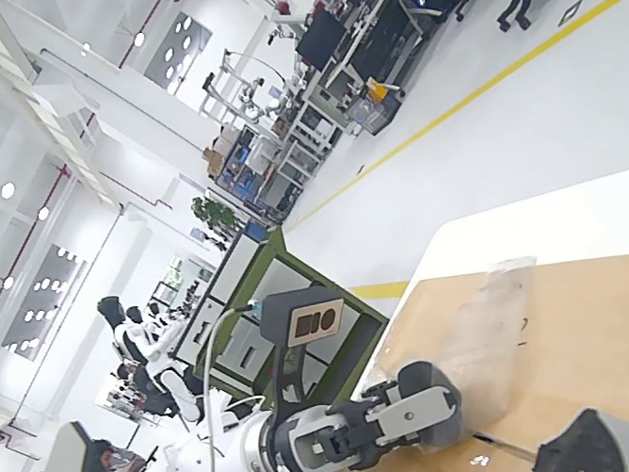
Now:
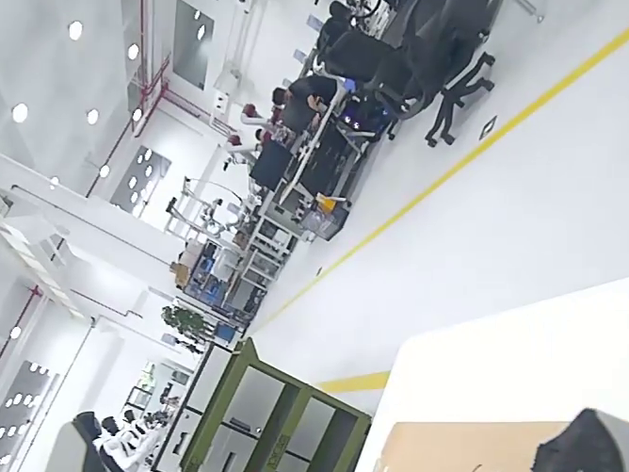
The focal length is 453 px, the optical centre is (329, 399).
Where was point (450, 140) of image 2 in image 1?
[526, 25]
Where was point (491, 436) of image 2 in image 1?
[516, 287]
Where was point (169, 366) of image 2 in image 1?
[196, 263]
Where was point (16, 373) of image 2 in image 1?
[44, 257]
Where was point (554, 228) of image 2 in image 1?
[621, 135]
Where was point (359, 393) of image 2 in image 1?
[387, 300]
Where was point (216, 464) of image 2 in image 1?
[235, 357]
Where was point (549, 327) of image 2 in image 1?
[598, 210]
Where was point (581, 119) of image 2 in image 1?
out of view
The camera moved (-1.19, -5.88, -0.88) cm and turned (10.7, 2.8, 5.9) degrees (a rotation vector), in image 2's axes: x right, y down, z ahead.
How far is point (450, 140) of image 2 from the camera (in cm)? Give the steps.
Same point in image 1: (526, 25)
Lens distortion: too large to triangulate
Estimated depth ≈ 312.8 cm
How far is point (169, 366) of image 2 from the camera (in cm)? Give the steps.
Same point in image 1: (196, 263)
Lens distortion: small
Without the rotation = (196, 263) rotated by (-10.7, -2.8, -5.9) degrees = (168, 365)
Parallax in x = 168 - 169 = -1 px, too small to triangulate
Estimated depth ≈ 617.8 cm
